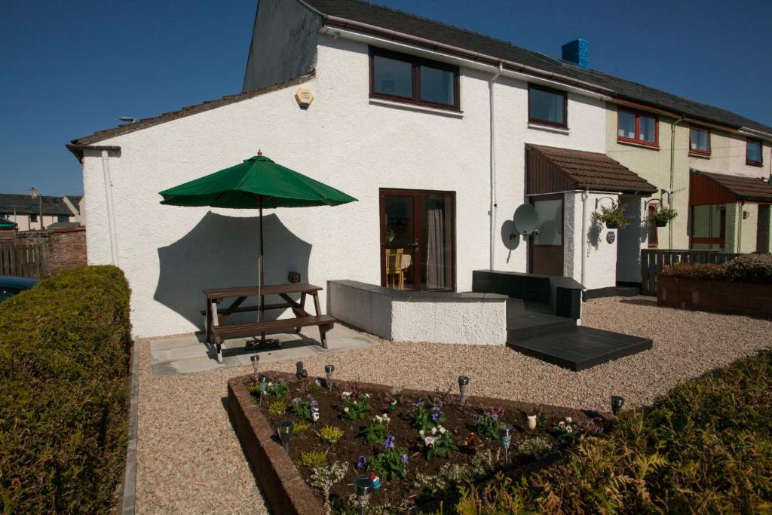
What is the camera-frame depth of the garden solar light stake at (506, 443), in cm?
277.9
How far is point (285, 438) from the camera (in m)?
2.90
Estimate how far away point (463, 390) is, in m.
3.72
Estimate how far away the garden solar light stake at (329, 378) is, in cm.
402.3
